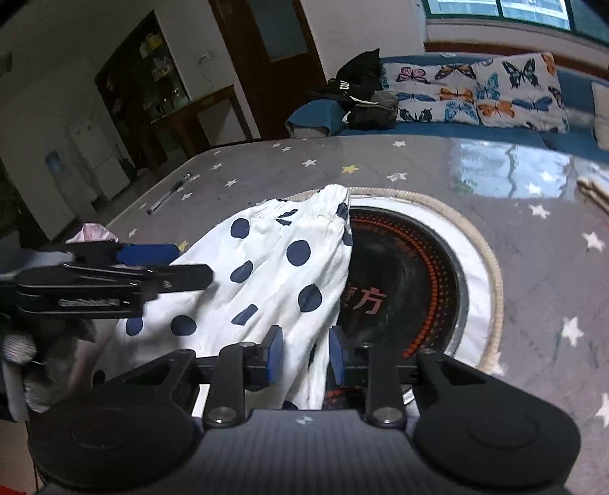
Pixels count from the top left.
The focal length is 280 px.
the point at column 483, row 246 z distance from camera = 0.21 metres.
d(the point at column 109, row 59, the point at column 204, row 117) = 2.25 metres.
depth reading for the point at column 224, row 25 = 1.78 metres.
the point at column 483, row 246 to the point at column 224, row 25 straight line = 2.76 metres.
